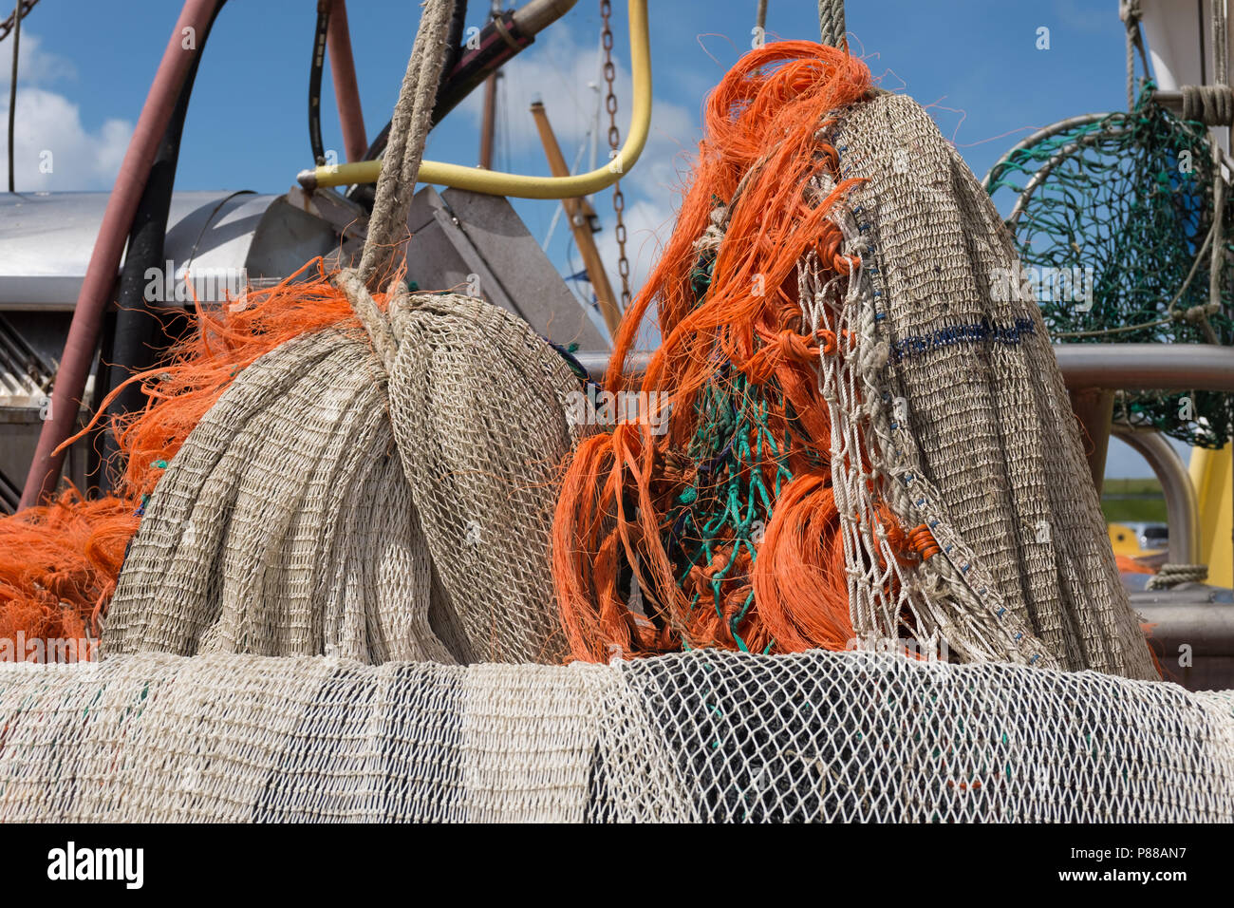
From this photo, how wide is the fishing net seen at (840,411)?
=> 0.87 metres.
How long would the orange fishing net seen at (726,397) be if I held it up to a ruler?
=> 0.91 metres.
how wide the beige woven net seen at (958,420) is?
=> 0.33 metres.
